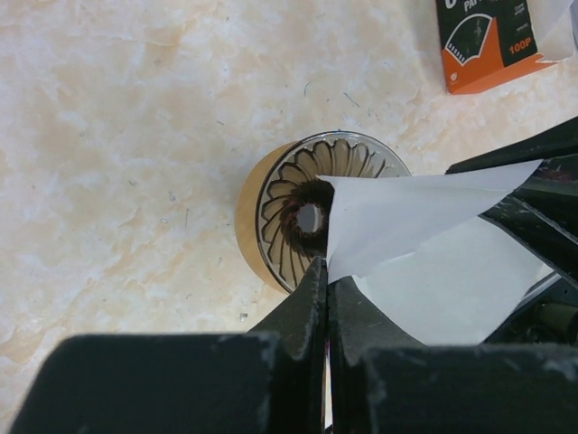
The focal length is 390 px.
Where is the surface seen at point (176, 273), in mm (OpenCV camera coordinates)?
(-113, 57, 410)

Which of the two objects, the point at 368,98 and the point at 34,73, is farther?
the point at 368,98

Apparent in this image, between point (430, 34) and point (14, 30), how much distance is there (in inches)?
17.32

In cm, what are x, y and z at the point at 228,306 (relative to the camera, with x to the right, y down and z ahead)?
(-6.3, 9.4, 42.2)

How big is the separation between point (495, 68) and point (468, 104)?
90mm

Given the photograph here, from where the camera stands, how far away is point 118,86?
396mm

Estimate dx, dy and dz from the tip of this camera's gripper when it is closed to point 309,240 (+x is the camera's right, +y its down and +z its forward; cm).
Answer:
(0.1, -0.1, 15.1)

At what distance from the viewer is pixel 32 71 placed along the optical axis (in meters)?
0.38

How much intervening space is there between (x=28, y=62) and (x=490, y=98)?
1.710 ft

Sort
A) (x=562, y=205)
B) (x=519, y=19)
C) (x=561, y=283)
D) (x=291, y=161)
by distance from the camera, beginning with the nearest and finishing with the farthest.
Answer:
(x=562, y=205) < (x=291, y=161) < (x=519, y=19) < (x=561, y=283)

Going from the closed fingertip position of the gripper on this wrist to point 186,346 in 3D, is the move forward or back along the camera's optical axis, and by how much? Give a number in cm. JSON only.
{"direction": "back", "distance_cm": 11.5}

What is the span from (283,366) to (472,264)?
145mm

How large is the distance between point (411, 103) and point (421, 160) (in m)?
0.07

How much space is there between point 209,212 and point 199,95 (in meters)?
0.12

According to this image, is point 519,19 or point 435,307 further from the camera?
point 519,19

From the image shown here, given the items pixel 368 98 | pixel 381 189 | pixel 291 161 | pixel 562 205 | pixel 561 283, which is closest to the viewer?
pixel 562 205

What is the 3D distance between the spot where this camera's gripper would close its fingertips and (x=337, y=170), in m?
0.12

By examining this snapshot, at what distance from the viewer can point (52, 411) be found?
0.03 m

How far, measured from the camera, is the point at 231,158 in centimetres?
42.1

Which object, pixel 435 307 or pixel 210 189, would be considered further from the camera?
pixel 210 189

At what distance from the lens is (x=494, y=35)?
1.296 ft

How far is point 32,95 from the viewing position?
0.38 metres

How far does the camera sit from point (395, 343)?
0.03 m

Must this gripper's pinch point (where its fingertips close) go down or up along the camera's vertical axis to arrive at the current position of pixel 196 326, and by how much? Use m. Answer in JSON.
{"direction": "down", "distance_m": 0.094}

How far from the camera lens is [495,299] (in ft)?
0.53

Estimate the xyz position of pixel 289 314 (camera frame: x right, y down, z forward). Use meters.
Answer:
(0.000, 0.023, 0.091)

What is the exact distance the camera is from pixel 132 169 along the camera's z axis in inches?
15.71
